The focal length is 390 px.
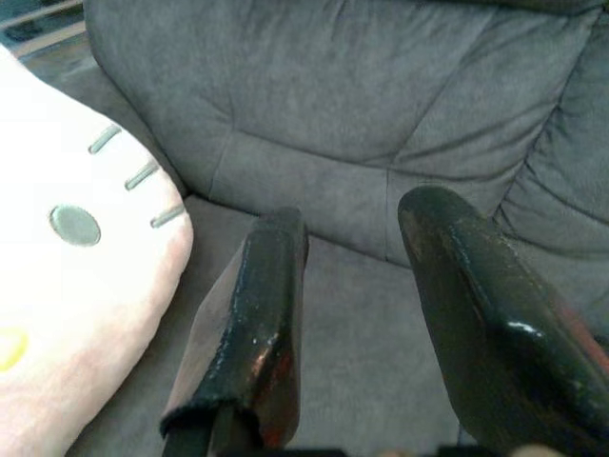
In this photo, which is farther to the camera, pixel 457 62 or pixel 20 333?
pixel 457 62

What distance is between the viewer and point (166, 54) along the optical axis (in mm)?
522

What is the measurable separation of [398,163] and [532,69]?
0.165m

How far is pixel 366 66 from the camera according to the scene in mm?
442

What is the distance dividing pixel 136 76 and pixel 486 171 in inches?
19.25

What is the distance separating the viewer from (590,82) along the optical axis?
383mm

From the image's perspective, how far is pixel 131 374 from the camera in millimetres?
396

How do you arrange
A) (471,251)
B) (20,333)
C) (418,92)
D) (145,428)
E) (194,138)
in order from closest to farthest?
(471,251) → (20,333) → (145,428) → (418,92) → (194,138)

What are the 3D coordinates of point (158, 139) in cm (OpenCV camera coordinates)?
(-22.4, -12.6, 58.7)

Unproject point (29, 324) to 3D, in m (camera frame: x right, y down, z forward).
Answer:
(-0.200, 0.074, 0.277)

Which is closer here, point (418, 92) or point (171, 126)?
point (418, 92)

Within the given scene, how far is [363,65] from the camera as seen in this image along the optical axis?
44.3 centimetres

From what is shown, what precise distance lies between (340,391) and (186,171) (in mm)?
389

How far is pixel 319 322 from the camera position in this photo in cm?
44.5

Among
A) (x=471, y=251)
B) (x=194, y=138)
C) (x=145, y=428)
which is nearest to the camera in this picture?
(x=471, y=251)

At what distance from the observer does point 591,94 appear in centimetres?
38.4

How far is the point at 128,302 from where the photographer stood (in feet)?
1.113

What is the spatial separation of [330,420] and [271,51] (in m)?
0.420

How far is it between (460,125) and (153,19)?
420 millimetres

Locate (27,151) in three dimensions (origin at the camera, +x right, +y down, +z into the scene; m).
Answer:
(-0.235, -0.059, 0.324)

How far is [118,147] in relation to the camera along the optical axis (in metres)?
0.398

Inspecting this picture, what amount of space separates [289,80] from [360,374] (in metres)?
0.351
